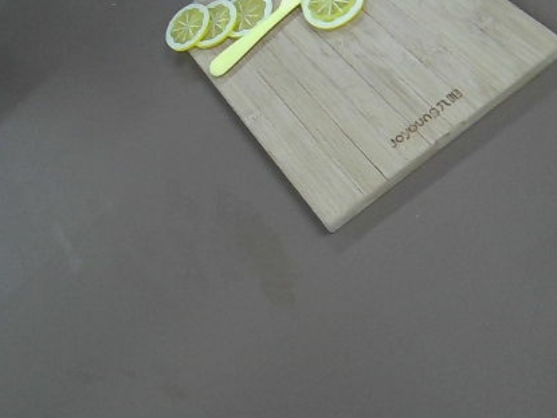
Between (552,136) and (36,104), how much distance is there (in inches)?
22.79

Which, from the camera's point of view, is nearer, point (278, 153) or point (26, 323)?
point (278, 153)

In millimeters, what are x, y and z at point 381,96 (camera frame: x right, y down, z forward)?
(90, -99, 558)

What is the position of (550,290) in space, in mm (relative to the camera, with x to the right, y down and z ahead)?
(195, 59, 463)

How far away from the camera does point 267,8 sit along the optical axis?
0.64 meters

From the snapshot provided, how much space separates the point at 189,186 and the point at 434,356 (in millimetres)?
284

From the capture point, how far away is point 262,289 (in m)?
0.55

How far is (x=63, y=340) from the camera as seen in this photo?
60.5 centimetres

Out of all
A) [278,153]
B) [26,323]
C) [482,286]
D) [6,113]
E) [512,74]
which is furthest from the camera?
[6,113]

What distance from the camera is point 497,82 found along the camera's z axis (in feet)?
1.71

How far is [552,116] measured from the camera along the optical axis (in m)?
0.51

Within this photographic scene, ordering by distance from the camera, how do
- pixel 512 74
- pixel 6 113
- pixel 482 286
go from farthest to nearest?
1. pixel 6 113
2. pixel 512 74
3. pixel 482 286

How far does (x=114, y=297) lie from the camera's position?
23.69 inches

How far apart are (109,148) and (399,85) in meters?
0.32

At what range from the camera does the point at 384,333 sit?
0.49 m

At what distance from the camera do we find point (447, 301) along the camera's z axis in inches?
19.13

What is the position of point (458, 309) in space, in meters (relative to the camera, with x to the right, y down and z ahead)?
(0.135, 0.076, 0.481)

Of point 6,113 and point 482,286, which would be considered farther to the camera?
point 6,113

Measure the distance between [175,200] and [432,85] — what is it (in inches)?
10.43

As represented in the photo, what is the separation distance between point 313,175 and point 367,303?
12.1 cm

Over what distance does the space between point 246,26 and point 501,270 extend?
13.73 inches

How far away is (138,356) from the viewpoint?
1.856ft

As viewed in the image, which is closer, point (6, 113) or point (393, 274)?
point (393, 274)
